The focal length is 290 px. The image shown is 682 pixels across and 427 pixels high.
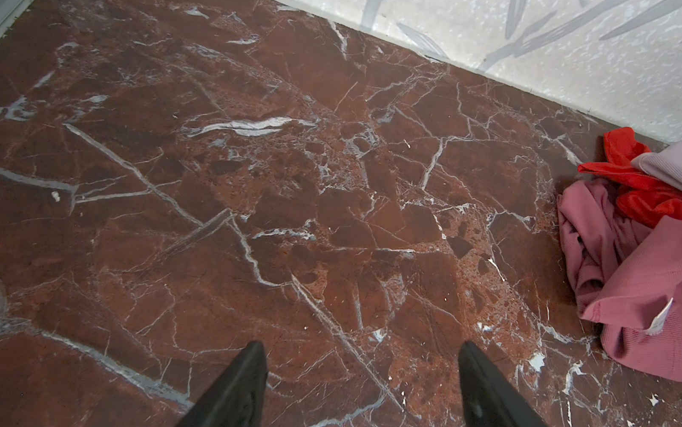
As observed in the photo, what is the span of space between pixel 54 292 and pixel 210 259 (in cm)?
9.9

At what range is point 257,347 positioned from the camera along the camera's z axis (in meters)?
0.09

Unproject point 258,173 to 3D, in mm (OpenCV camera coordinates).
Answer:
(-79, -37, 287)

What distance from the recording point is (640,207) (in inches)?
11.95

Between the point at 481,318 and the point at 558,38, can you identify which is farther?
the point at 558,38

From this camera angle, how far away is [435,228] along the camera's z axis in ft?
1.02

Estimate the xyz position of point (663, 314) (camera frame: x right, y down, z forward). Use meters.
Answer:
(0.311, 0.091, 0.255)

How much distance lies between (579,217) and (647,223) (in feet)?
0.22

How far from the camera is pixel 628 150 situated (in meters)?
0.41

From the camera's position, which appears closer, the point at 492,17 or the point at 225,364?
the point at 225,364

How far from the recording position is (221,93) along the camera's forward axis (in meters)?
0.31

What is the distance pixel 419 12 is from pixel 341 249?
13.46 inches

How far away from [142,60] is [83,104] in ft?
0.22

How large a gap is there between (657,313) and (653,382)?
0.12 metres

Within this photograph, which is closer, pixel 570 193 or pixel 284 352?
pixel 284 352

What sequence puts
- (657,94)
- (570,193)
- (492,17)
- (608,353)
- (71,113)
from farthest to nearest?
(657,94) → (492,17) → (570,193) → (608,353) → (71,113)

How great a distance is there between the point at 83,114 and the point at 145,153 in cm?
6.1

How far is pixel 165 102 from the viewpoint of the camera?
0.29 meters

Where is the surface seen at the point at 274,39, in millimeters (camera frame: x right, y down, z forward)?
(-80, -200, 348)

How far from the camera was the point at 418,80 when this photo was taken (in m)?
0.38

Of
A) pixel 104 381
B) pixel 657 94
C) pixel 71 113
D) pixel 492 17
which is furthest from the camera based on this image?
pixel 657 94

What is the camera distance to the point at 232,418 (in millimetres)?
78

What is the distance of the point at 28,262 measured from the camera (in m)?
0.23
